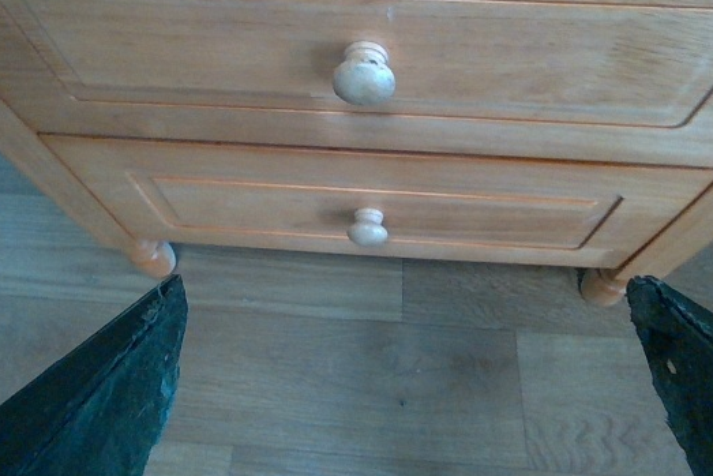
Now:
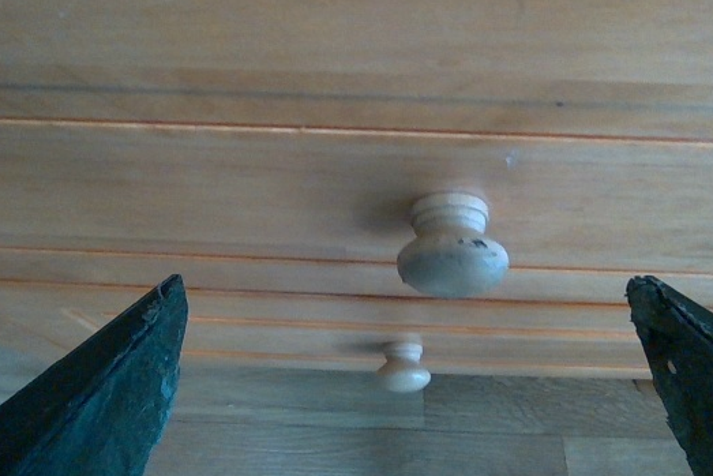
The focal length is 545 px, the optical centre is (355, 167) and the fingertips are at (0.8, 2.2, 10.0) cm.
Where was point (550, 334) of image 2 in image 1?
[472, 197]
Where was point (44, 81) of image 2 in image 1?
out of view
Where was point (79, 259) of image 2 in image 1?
[145, 111]
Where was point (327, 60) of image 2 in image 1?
out of view
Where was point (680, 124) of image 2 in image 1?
out of view
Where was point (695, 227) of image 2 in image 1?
[517, 71]
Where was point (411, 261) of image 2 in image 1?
[336, 75]
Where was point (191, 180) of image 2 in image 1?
[217, 34]
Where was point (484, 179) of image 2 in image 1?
[379, 30]
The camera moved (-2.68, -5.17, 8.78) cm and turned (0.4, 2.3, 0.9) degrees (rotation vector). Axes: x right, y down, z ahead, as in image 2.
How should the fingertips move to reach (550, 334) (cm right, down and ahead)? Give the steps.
Same point in image 1: (472, 197)
Lens distortion: small
With the camera's turn undone = (472, 197) rotated by (-0.4, -2.3, -0.9) degrees = (450, 199)
Shift in y = 199 − 334 = -135 px
Pixels from centre = 199 − 167 = 32 px
Depth = (focal length × move down − pixels from centre × move ahead) / shift = (545 × (-5.17) − 32 × 8.78) / (-135) = (-2817.65 − 280.96) / (-135) = -3098.61 / (-135) = 23.0 cm
Right of the camera = (x − centre x) × depth / focal length = (550 − 355) × 23.0 / 545 = 8.2 cm
Down from the camera = (y − centre y) × depth / focal length = (334 − 167) × 23.0 / 545 = 7.0 cm
Offset = (right, down, depth) − fingertips = (8.2, 7.0, 23.0) − (0.8, 2.2, 10.0) = (7.4, 4.8, 13.0) cm
Is that point where the fingertips would close? no
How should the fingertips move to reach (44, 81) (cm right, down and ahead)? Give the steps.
Same point in image 1: out of view, so can't triangulate
Depth by eye ≈ 9.0 cm
Right of the camera = (x − centre x) × depth / focal length = (44 − 355) × 9.0 / 545 = -5.1 cm
Down from the camera = (y − centre y) × depth / focal length = (81 − 167) × 9.0 / 545 = -1.4 cm
Offset = (right, down, depth) − fingertips = (-5.1, -1.4, 9.0) − (0.8, 2.2, 10.0) = (-5.9, -3.6, -1.0) cm
Is that point where the fingertips would close? no
